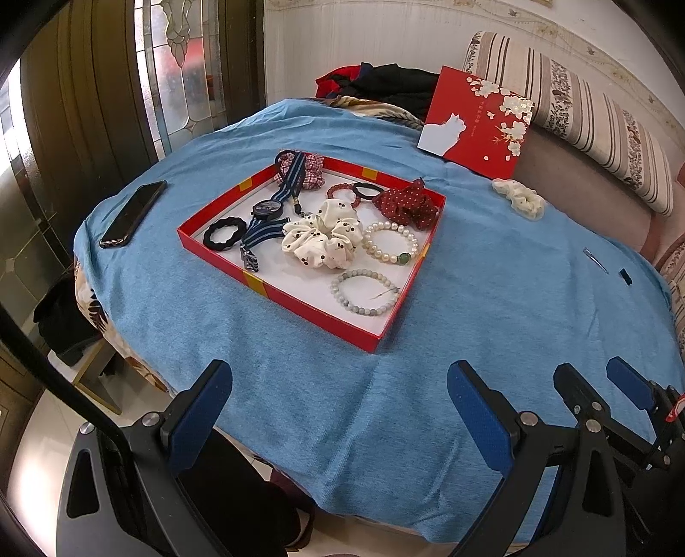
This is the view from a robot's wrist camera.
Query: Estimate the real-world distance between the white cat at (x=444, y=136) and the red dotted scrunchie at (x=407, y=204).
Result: 346mm
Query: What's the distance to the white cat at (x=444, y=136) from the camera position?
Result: That's 500mm.
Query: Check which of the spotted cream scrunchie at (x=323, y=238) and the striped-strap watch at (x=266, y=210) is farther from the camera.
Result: The striped-strap watch, it's more distant.
